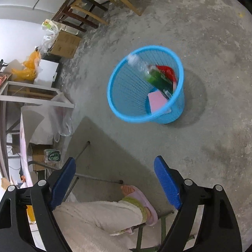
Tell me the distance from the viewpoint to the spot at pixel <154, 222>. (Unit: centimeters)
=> 42.1
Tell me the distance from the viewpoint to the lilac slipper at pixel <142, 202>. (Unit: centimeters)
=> 46.8
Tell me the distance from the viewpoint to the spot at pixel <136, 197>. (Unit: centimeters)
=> 47.6
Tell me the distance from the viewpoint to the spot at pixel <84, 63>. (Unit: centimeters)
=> 89.7
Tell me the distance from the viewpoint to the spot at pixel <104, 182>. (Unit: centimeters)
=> 67.6
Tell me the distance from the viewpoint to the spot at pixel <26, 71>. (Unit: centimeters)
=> 103.0
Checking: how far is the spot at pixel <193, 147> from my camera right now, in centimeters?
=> 39.5
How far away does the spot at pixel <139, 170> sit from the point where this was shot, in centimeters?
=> 53.9
